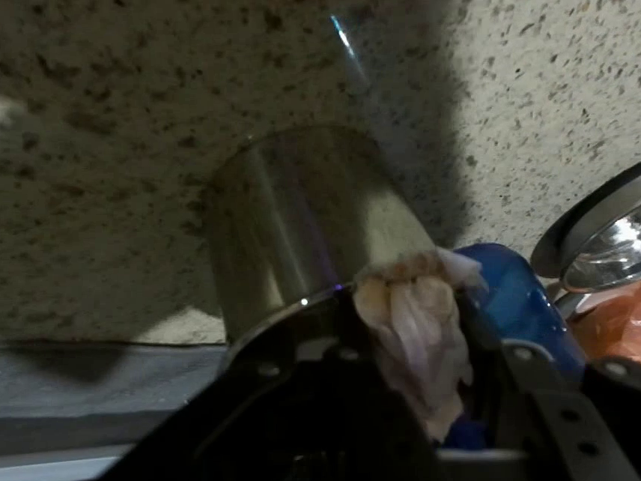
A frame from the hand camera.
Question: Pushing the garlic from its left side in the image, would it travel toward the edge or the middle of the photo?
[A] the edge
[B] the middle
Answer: A

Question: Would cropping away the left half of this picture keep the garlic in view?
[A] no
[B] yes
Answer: B

